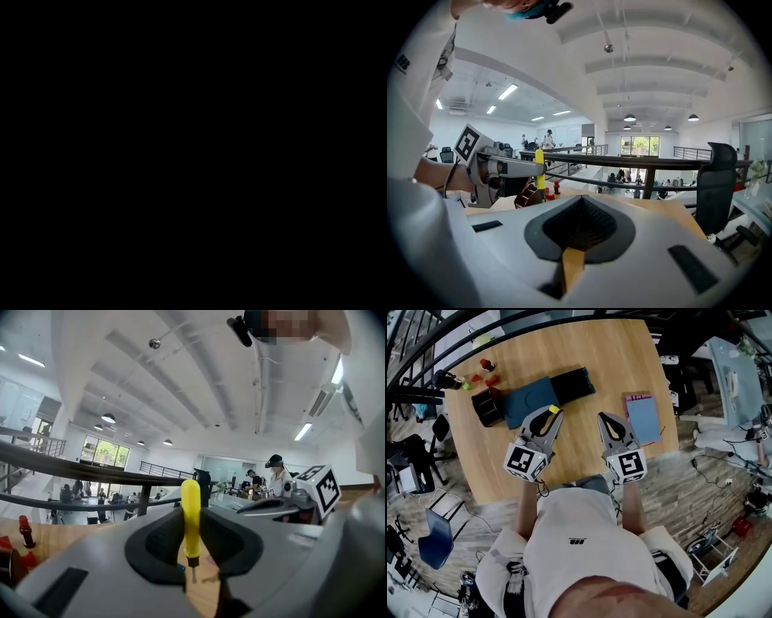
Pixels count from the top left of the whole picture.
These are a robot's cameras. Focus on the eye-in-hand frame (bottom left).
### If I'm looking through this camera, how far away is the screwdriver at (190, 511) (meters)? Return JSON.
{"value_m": 0.10}

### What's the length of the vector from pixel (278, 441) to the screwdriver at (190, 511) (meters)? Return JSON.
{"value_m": 5.49}

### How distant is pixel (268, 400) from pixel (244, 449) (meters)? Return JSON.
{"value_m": 2.49}

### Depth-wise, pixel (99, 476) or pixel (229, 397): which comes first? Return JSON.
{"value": "pixel (99, 476)"}

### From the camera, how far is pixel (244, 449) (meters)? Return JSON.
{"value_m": 4.52}

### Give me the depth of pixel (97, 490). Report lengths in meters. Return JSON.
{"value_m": 5.28}

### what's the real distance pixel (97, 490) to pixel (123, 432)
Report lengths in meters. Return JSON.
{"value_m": 4.35}

